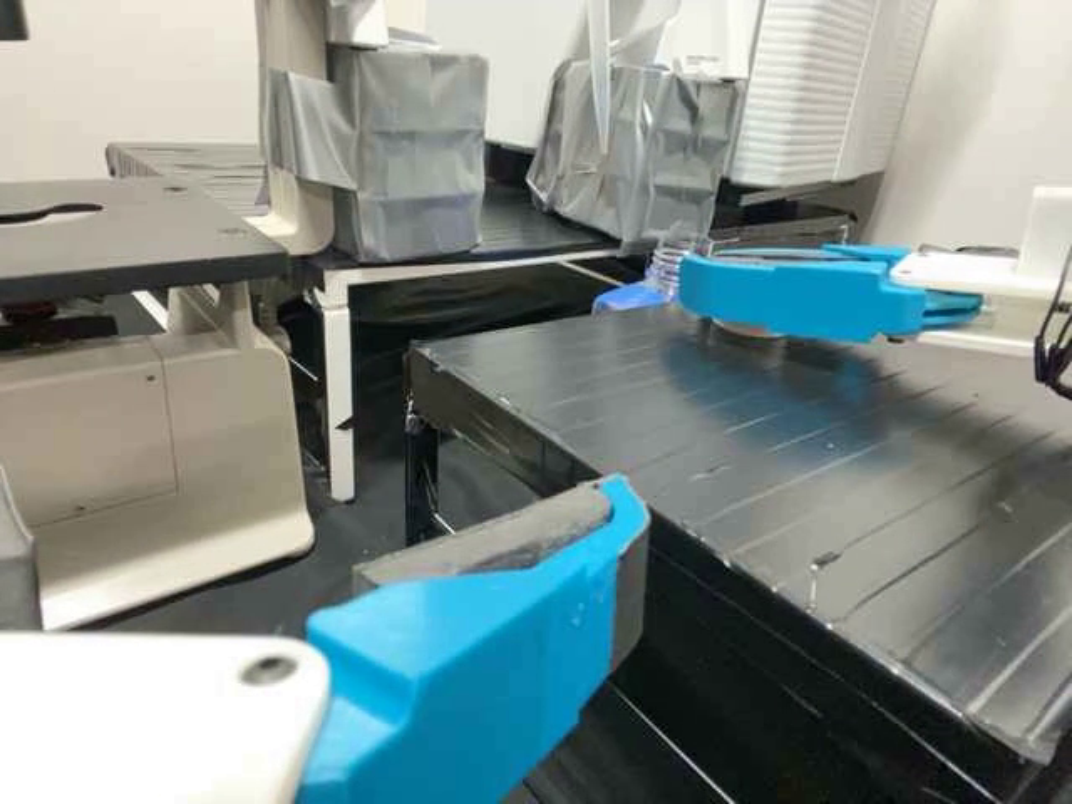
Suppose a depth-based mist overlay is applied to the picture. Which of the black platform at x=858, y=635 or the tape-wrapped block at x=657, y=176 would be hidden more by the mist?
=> the tape-wrapped block
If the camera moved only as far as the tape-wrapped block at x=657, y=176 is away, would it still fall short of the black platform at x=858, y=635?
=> no
